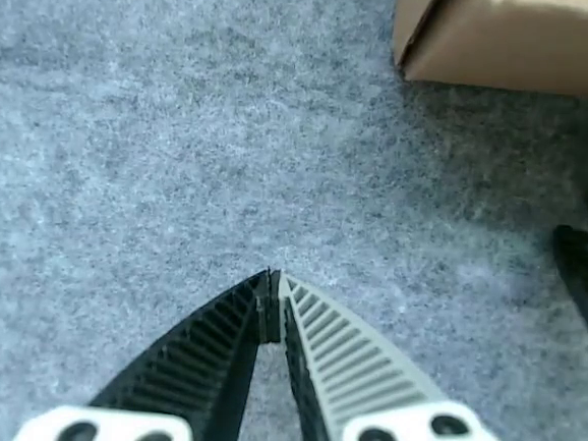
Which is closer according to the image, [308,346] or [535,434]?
[308,346]

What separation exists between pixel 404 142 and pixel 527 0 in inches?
2.37

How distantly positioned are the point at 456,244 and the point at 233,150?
68 mm

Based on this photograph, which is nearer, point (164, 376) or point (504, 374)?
point (164, 376)

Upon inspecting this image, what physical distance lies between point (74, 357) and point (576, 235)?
0.476 feet

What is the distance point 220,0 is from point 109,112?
44mm

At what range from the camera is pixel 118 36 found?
13.0 centimetres

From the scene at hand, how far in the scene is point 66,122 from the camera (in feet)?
0.43

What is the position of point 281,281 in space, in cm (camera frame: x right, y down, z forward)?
(-0.3, 1.6, 12.0)

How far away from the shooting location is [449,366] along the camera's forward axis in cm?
13.0

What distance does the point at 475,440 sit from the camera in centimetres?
7.1

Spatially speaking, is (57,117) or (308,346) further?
(57,117)

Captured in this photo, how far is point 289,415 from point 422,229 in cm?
6.5

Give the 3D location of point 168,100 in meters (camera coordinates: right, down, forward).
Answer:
(-0.036, -0.034, 0.130)

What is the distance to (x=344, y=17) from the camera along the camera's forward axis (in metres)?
0.13

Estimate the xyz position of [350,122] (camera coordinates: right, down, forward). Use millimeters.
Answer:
(16, -27, 128)

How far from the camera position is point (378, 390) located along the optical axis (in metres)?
0.08

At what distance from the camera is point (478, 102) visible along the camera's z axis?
12.6 centimetres

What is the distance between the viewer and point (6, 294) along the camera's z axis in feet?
0.44

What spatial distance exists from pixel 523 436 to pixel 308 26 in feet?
0.42

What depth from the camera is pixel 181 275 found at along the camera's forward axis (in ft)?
0.43
